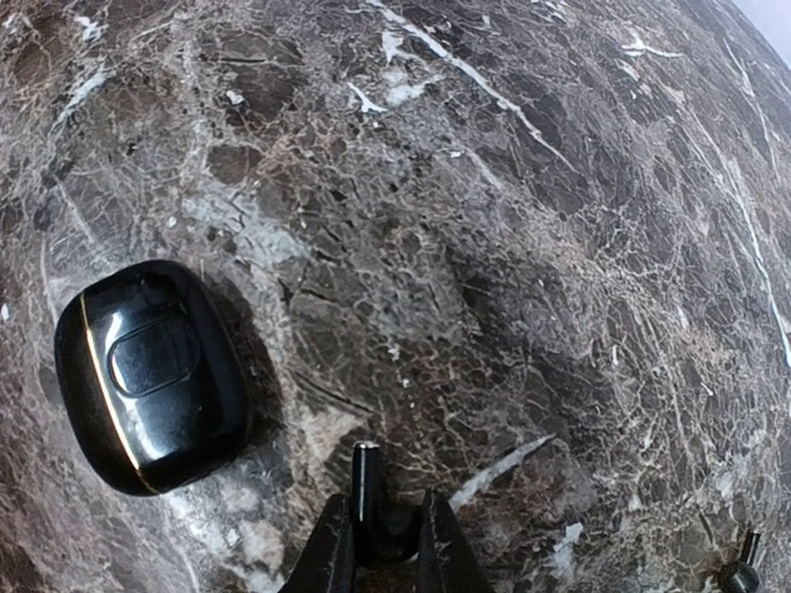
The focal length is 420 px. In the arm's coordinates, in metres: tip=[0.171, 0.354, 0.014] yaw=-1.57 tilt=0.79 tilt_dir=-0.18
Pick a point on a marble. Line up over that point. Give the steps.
Marble: at (485, 231)
Going straight down, the gripper lands at: (385, 512)
Offset right in the picture ≈ 0.032 m
Offset up in the picture ≈ 0.079 m
Picture right, in the arm's axes = (cos(yaw), sin(yaw)) = (cos(-1.57), sin(-1.57)) = (0.001, -1.000)
Picture up, in the arm's axes = (-sin(yaw), cos(yaw)) = (1.000, 0.001)
Move = offset right × picture right + offset up × picture up = 0.032 × (0.001, -1.000) + 0.079 × (1.000, 0.001) = (0.079, -0.032) m
Target = tip + move = (0.171, 0.354) + (0.079, -0.032) = (0.250, 0.322) m
Length of the move = √(0.079² + (-0.032)²) = 0.085 m
Lined up to begin with (within 0.02 m)? 0.085 ≥ 0.02, so no
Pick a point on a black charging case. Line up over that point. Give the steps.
Black charging case: at (150, 371)
Going straight down, the gripper lands at: (385, 512)
Offset right in the picture ≈ -0.053 m
Offset up in the picture ≈ 0.030 m
Picture right, in the arm's axes = (cos(yaw), sin(yaw)) = (cos(-1.57), sin(-1.57)) = (0.001, -1.000)
Picture up, in the arm's axes = (-sin(yaw), cos(yaw)) = (1.000, 0.001)
Move = offset right × picture right + offset up × picture up = -0.053 × (0.001, -1.000) + 0.030 × (1.000, 0.001) = (0.030, 0.053) m
Target = tip + move = (0.171, 0.354) + (0.030, 0.053) = (0.201, 0.407) m
Length of the move = √(0.030² + 0.053²) = 0.061 m
Lined up to begin with (within 0.02 m)? 0.061 ≥ 0.02, so no
